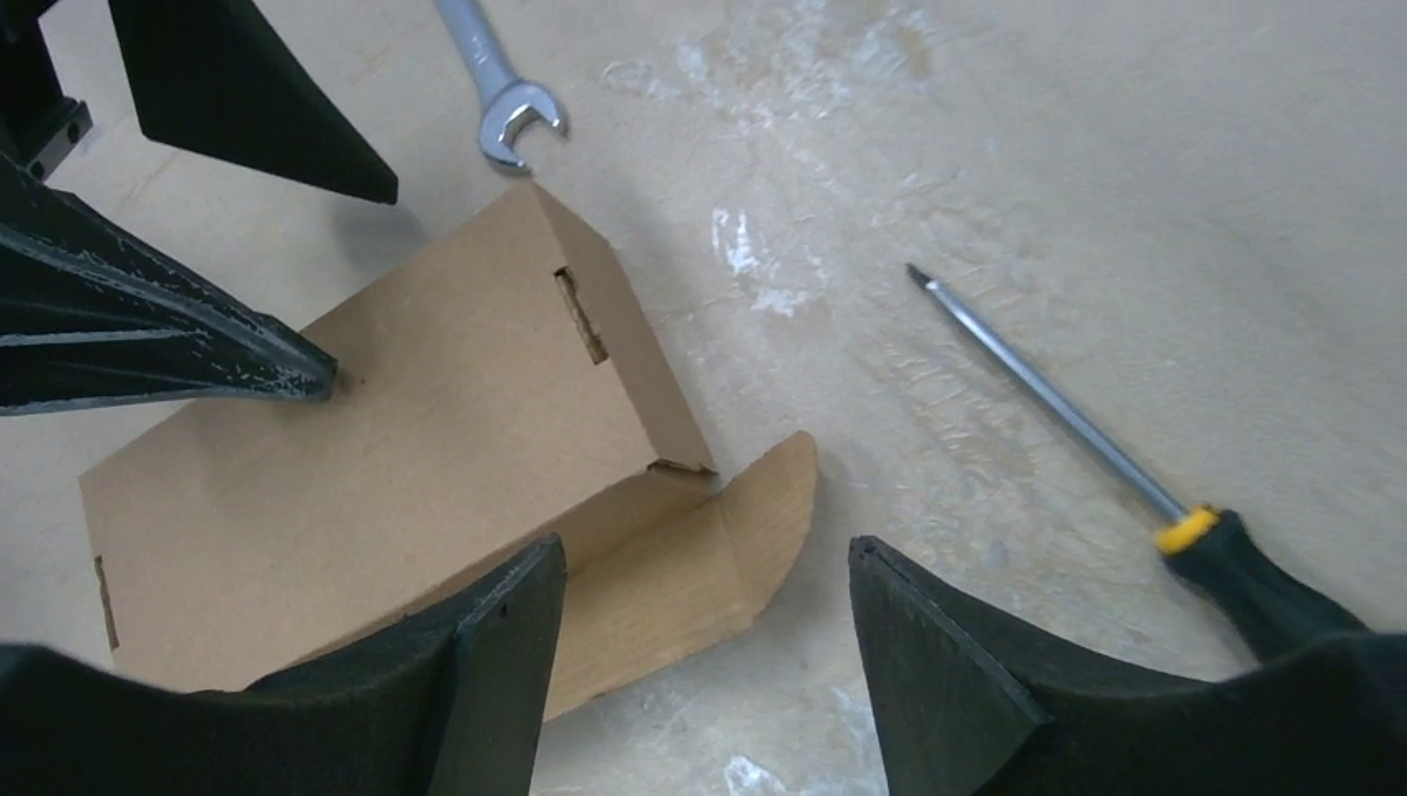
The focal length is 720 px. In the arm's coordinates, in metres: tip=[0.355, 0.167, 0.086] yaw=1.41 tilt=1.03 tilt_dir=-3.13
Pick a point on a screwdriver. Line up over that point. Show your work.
Screwdriver: pixel (1281, 614)
Spot straight below the gripper: (760, 538)
Gap right in the image ≈ 0.123 m
Gap up in the image ≈ -0.019 m
Image right, in the arm's axes = (cos(yaw), sin(yaw)) = (cos(1.41), sin(1.41)) = (0.160, 0.987)
Image up, in the arm's axes = (-sin(yaw), cos(yaw)) = (-0.987, 0.160)
Move = gap right * image right + gap up * image up = 0.123 * (0.160, 0.987) + (-0.019) * (-0.987, 0.160) = (0.038, 0.118) m
Target = tip + move = (0.355, 0.167) + (0.038, 0.118) = (0.393, 0.285) m
Length of the move = sqrt(0.038^2 + 0.118^2) = 0.124 m
Lined up before the move (within 0.02 m)? 0.124 >= 0.02, so no
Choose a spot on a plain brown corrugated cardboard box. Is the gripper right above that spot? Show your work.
Plain brown corrugated cardboard box: pixel (291, 518)
Spot straight below the gripper: (760, 538)
Gap right in the image ≈ -0.130 m
Gap up in the image ≈ 0.005 m
Image right, in the arm's axes = (cos(yaw), sin(yaw)) = (cos(1.41), sin(1.41)) = (0.160, 0.987)
Image up, in the arm's axes = (-sin(yaw), cos(yaw)) = (-0.987, 0.160)
Move = gap right * image right + gap up * image up = -0.130 * (0.160, 0.987) + 0.005 * (-0.987, 0.160) = (-0.026, -0.128) m
Target = tip + move = (0.355, 0.167) + (-0.026, -0.128) = (0.329, 0.039) m
Length of the move = sqrt((-0.026)^2 + (-0.128)^2) = 0.131 m
Lined up (within 0.02 m)? 0.131 >= 0.02, so no
